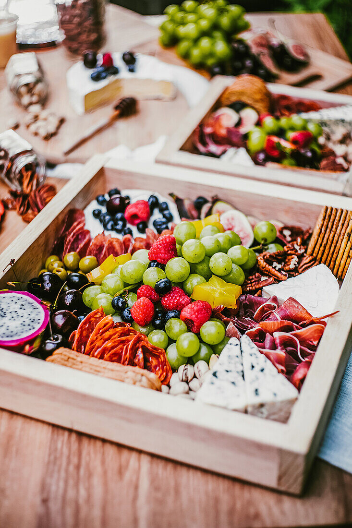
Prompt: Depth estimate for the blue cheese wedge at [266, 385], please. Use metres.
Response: 0.551

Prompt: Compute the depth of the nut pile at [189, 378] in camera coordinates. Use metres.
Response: 0.598

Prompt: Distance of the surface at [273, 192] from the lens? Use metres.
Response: 0.748

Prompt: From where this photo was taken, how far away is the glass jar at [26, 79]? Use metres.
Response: 1.010

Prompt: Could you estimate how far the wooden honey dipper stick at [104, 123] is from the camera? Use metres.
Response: 1.005

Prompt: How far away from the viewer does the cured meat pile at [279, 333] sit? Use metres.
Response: 0.603

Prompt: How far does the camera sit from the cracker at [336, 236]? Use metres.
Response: 0.699

